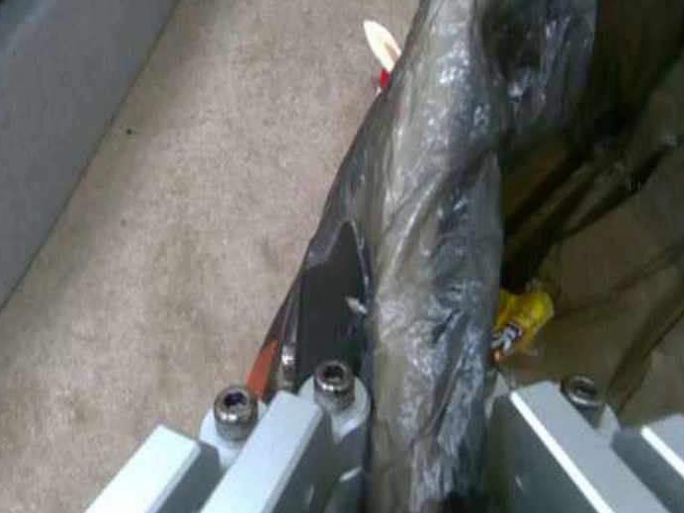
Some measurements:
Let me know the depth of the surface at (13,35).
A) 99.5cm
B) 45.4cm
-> B)
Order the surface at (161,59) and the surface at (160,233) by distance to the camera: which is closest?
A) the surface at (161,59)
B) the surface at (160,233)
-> B)
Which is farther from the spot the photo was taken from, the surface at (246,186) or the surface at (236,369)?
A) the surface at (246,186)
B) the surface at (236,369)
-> A)
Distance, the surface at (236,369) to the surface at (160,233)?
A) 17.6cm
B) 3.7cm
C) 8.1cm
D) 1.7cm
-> A)
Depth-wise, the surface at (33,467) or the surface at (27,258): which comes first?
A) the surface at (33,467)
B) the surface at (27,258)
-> A)
